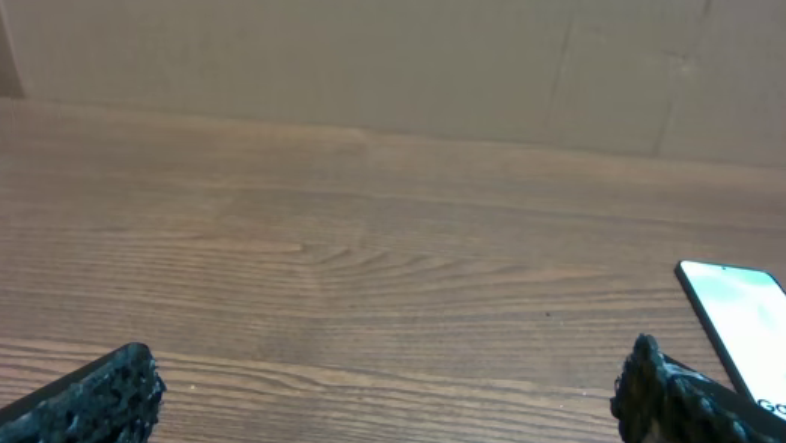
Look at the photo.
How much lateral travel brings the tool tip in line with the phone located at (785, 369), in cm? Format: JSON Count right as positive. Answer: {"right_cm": 25.4}
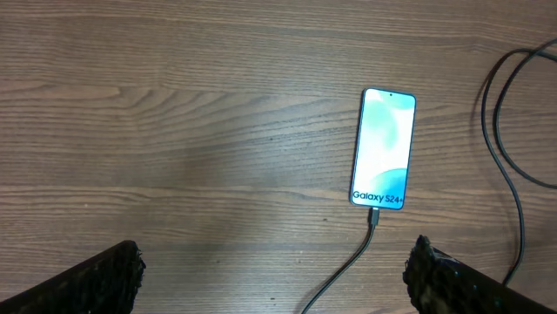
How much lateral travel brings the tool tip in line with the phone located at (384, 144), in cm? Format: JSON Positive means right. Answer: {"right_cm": 14.2}
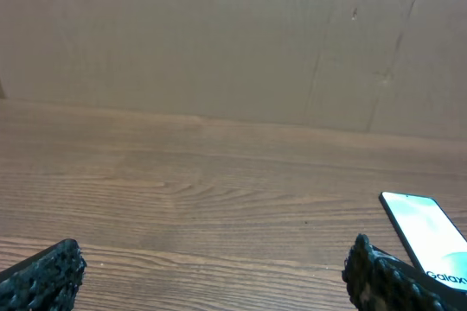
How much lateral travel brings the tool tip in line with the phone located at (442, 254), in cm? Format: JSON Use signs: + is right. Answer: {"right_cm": 25.4}
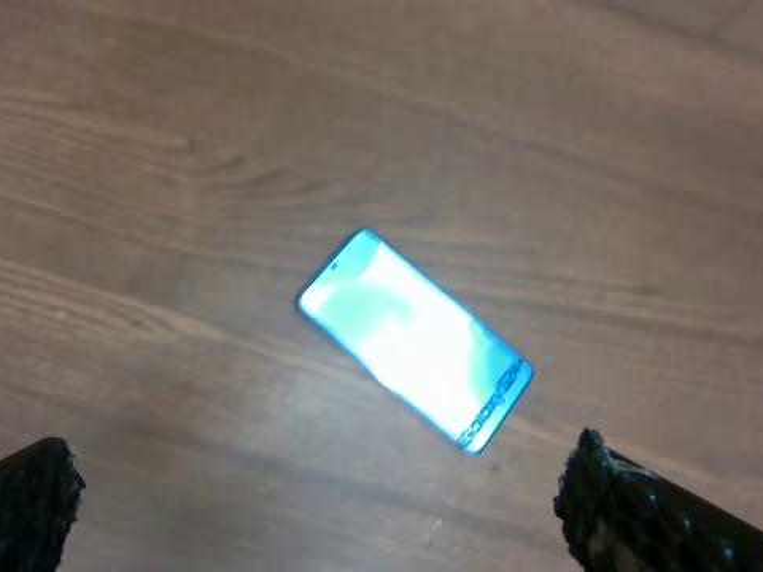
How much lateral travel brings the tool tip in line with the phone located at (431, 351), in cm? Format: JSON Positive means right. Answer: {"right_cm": 6.9}
